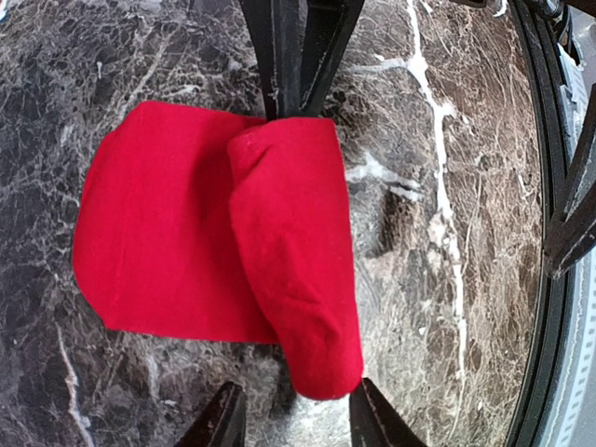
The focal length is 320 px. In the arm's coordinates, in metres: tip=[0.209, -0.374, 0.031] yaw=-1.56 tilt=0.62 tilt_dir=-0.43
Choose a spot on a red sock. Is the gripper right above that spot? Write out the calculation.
Red sock: at (162, 269)
Going straight down, the gripper lands at: (281, 373)
Gap right in the image ≈ -0.041 m
Gap up in the image ≈ 0.038 m
Image right, in the arm's axes = (cos(yaw), sin(yaw)) = (cos(-1.56), sin(-1.56)) = (0.011, -1.000)
Image up, in the arm's axes = (-sin(yaw), cos(yaw)) = (1.000, 0.011)
Move = gap right × image right + gap up × image up = -0.041 × (0.011, -1.000) + 0.038 × (1.000, 0.011) = (0.038, 0.041) m
New position = tip + move = (0.209, -0.374) + (0.038, 0.041) = (0.247, -0.333) m
Distance to move = √(0.038² + 0.041²) = 0.056 m
Lined up (within 0.02 m)? 0.056 ≥ 0.02, so no
